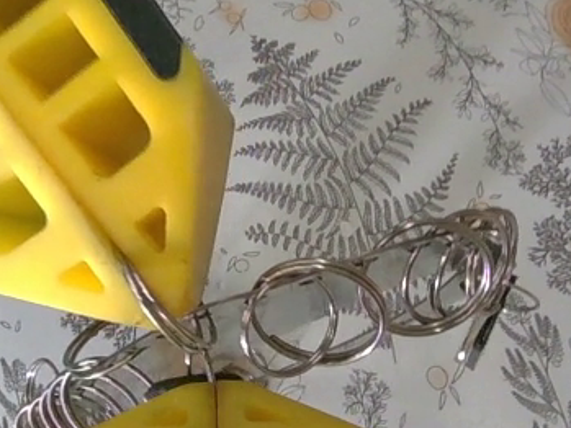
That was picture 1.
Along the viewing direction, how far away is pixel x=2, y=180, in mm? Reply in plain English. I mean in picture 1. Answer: Looking through the camera, pixel x=2, y=180 is about 86 mm away.
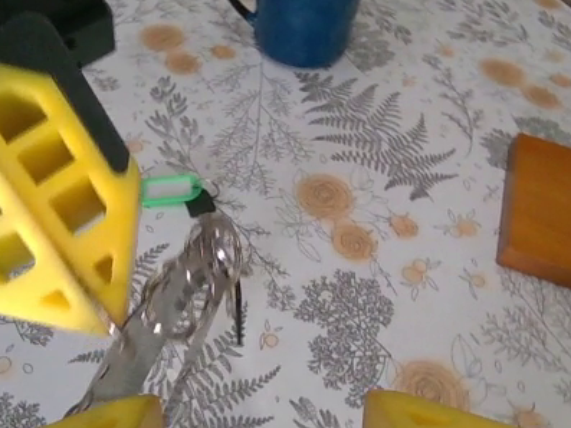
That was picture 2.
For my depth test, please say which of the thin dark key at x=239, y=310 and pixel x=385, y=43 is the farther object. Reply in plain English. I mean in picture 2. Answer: Of the thin dark key at x=239, y=310 and pixel x=385, y=43, the more distant from the viewpoint is pixel x=385, y=43.
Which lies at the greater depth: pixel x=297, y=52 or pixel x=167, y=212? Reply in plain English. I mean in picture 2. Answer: Between pixel x=297, y=52 and pixel x=167, y=212, the one lying at greater depth is pixel x=297, y=52.
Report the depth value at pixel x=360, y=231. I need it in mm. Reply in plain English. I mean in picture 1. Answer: In camera coordinates, pixel x=360, y=231 has a depth of 277 mm.
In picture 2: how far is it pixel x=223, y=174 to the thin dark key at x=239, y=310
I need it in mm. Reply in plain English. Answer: Taking depth into account, pixel x=223, y=174 and the thin dark key at x=239, y=310 are 108 mm apart.
